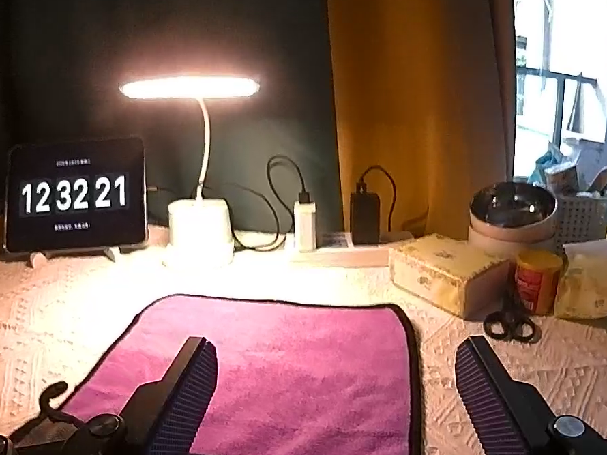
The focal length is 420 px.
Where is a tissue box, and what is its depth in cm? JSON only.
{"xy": [449, 273], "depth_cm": 45.3}
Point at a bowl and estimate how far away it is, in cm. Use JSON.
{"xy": [510, 209], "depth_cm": 54.1}
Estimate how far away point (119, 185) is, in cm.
59.9
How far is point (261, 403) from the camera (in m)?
0.320
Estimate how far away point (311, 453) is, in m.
0.270
